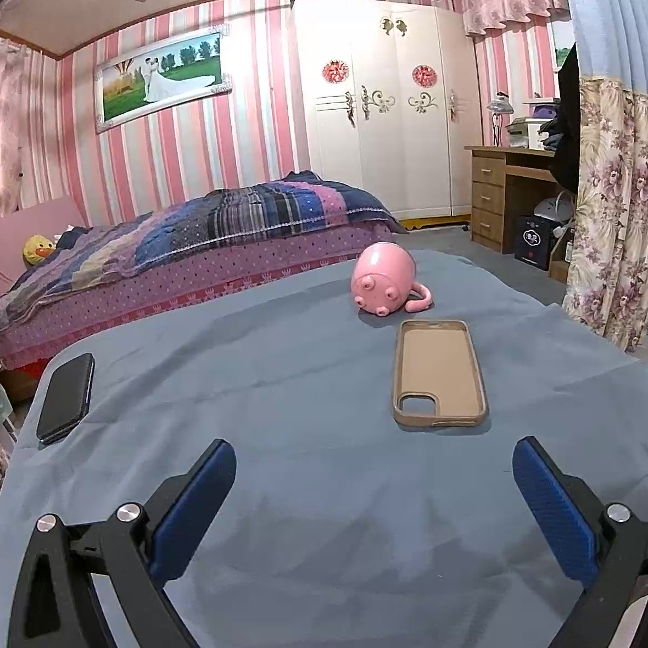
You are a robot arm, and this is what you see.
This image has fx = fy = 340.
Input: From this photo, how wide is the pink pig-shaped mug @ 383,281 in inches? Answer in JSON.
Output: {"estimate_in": 3.3}
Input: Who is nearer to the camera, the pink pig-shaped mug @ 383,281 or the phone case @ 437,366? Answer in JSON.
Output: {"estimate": "phone case"}
